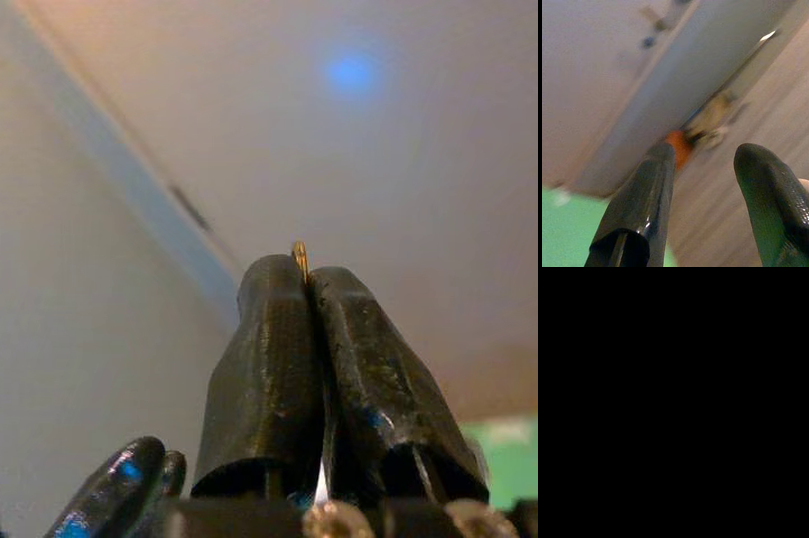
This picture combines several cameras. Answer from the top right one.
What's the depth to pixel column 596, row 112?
87.8 cm.
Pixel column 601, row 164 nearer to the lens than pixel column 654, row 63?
No.
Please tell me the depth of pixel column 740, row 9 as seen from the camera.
98.0 cm.
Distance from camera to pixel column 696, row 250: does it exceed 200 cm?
No.
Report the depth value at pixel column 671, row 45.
88.2 cm.
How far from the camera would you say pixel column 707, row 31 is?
95.1 cm.
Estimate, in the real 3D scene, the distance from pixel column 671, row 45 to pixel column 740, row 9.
37.8 cm.
